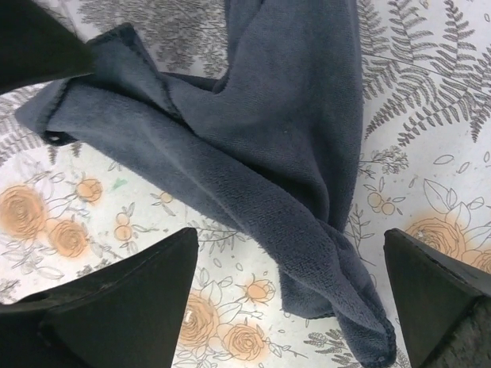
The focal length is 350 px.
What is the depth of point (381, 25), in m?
0.213
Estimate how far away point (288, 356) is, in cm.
23.7
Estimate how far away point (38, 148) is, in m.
0.243
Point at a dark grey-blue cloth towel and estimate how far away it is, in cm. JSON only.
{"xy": [243, 140], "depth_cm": 18.5}
